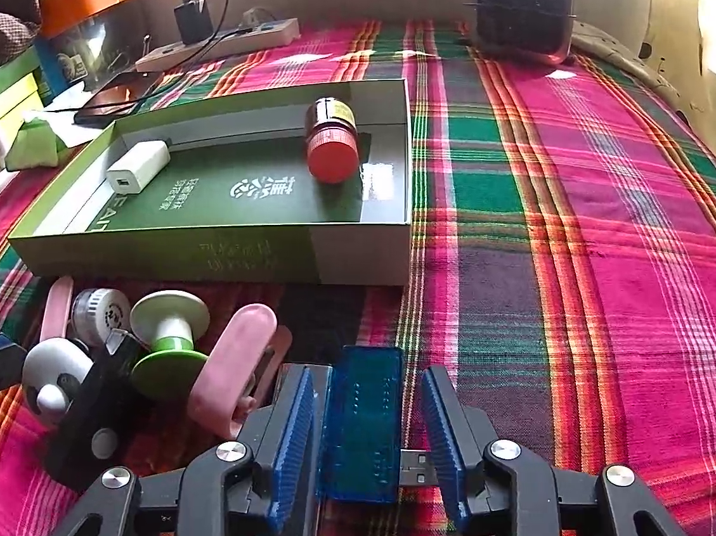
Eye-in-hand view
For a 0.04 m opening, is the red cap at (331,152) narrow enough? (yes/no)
Yes
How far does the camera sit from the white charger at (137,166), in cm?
22.6 cm
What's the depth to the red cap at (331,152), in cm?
19.8 cm
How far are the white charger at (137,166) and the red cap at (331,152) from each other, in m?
0.140 m
